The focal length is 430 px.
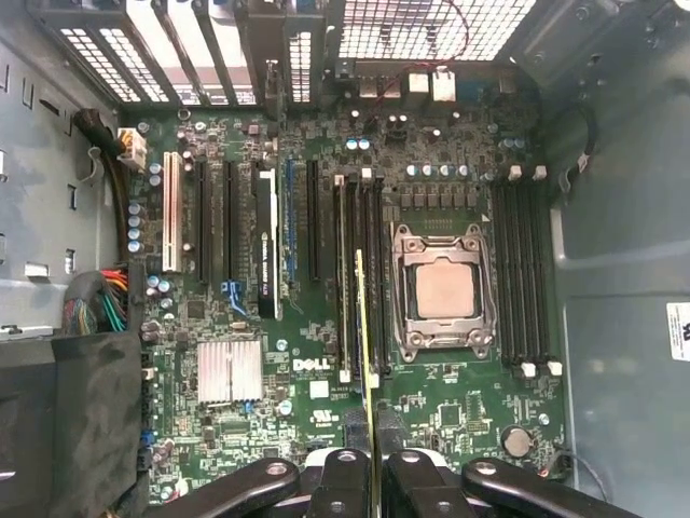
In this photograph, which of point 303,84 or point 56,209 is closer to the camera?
point 56,209

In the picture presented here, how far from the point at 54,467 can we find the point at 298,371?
157 mm

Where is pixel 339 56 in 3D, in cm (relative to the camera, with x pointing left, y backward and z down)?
(0.3, -29.5, -14.5)

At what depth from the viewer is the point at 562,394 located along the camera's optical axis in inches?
12.82

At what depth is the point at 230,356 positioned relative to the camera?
0.299 metres

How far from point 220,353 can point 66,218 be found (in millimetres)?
128

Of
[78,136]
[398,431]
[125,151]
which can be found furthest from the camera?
[125,151]

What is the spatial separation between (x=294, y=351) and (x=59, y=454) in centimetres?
15.4

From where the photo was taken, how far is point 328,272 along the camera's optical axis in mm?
319

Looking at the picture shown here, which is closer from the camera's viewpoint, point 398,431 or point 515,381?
point 398,431

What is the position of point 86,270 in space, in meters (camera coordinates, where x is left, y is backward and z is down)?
(0.160, -0.265, 0.003)

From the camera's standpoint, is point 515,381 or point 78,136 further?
point 515,381

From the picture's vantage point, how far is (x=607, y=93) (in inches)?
10.73

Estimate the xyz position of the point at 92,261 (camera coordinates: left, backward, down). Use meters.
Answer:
(0.161, -0.271, -0.002)

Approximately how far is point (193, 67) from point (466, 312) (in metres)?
0.251

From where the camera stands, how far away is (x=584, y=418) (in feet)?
0.994

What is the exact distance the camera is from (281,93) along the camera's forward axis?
0.268 metres

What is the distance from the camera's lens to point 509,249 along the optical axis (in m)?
0.331

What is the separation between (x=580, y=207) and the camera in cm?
30.7

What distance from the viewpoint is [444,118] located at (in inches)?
13.31

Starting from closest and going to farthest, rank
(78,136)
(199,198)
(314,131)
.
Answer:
(78,136) → (199,198) → (314,131)

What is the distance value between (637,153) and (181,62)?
0.927 feet

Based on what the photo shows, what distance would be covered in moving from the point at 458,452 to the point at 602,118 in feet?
0.830
